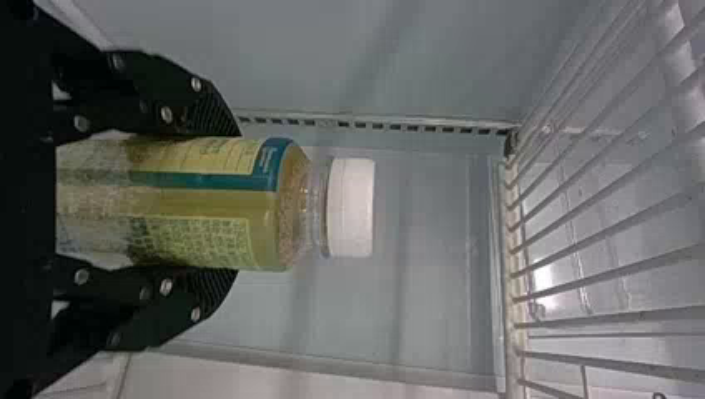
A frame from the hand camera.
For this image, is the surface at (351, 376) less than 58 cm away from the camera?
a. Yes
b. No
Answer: a
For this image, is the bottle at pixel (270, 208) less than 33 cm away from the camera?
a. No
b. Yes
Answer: b
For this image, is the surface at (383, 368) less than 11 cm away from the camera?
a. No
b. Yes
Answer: a
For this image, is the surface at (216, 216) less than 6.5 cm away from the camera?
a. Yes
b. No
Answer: b
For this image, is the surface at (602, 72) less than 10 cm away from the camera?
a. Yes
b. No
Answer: b
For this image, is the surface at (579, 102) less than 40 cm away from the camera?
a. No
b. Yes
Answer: b
